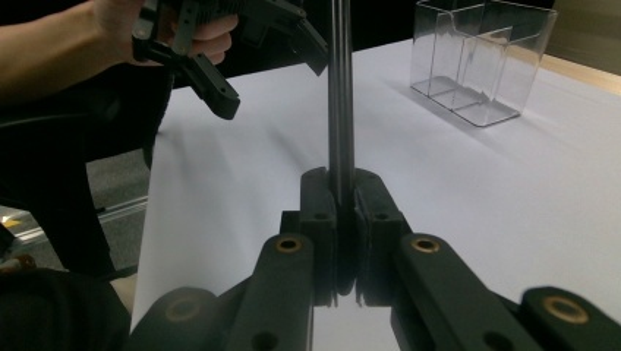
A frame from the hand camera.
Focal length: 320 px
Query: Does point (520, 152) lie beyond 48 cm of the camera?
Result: No.
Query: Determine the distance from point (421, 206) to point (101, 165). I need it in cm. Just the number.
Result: 178.2
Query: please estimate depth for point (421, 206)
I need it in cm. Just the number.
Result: 24.9
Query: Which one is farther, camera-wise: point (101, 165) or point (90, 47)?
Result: point (101, 165)
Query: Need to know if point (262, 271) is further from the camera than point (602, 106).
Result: No.
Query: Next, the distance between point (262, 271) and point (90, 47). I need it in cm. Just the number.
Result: 32.9
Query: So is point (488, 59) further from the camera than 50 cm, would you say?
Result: No.
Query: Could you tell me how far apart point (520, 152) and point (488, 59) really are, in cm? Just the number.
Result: 9.0
